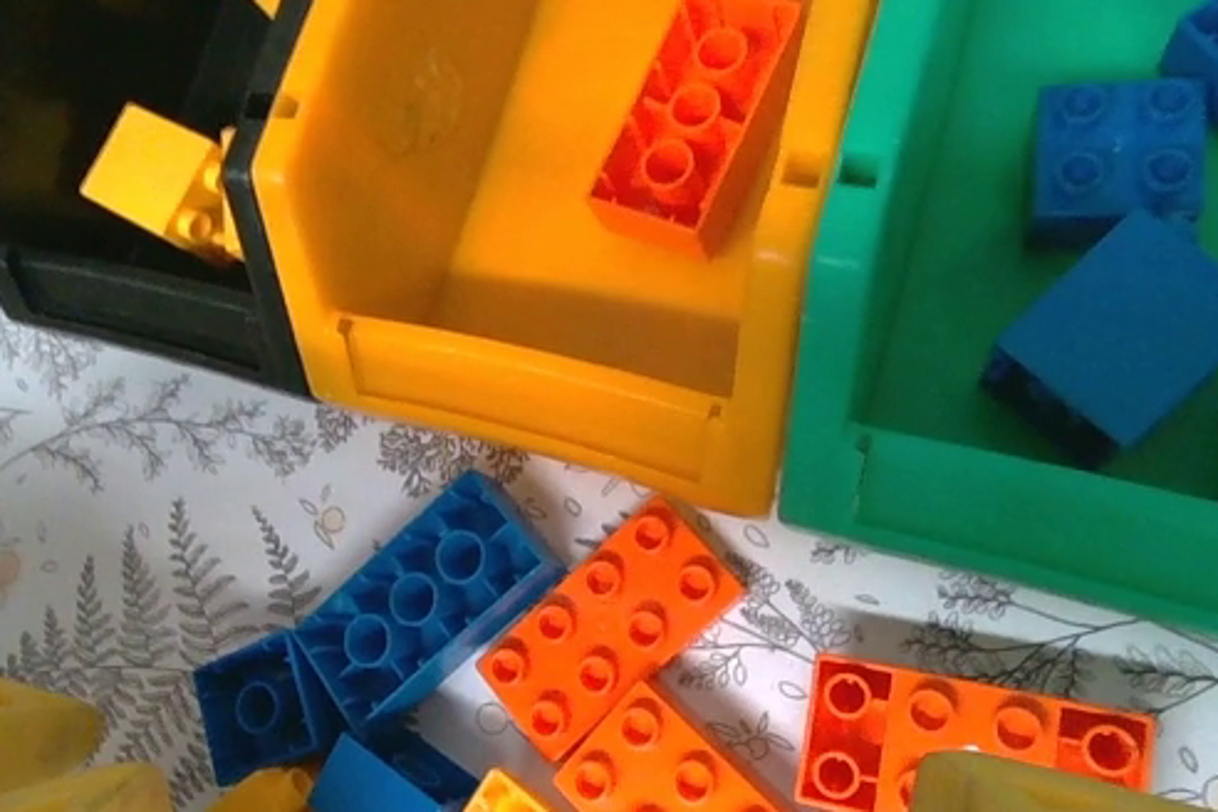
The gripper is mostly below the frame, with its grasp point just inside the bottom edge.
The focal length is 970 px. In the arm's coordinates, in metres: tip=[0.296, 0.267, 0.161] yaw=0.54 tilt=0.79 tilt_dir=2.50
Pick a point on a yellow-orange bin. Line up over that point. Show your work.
Yellow-orange bin: pixel (476, 50)
Where the gripper would land: (764, 747)
Error right in the image: about -0.057 m
Error up in the image: about 0.182 m
Image right, in the arm's axes = (cos(yaw), sin(yaw)) = (cos(0.54), sin(0.54)) = (0.858, 0.514)
Image up, in the arm's axes = (-sin(yaw), cos(yaw)) = (-0.514, 0.858)
Move = error right * image right + error up * image up = -0.057 * (0.858, 0.514) + 0.182 * (-0.514, 0.858) = (-0.142, 0.127) m
Target = tip + move = (0.296, 0.267) + (-0.142, 0.127) = (0.154, 0.394) m
Length of the move = sqrt((-0.142)^2 + 0.127^2) = 0.191 m
Lined up before moving (within 0.02 m)? 0.191 >= 0.02, so no
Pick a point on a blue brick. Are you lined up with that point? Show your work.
Blue brick: pixel (1147, 318)
Where the gripper would land: (764, 747)
Error right in the image: about 0.085 m
Error up in the image: about 0.080 m
Image right, in the arm's axes = (cos(yaw), sin(yaw)) = (cos(0.54), sin(0.54)) = (0.858, 0.514)
Image up, in the arm's axes = (-sin(yaw), cos(yaw)) = (-0.514, 0.858)
Move = error right * image right + error up * image up = 0.085 * (0.858, 0.514) + 0.080 * (-0.514, 0.858) = (0.032, 0.112) m
Target = tip + move = (0.296, 0.267) + (0.032, 0.112) = (0.328, 0.379) m
Length of the move = sqrt(0.032^2 + 0.112^2) = 0.116 m
Lined up (within 0.02 m)? 0.116 >= 0.02, so no
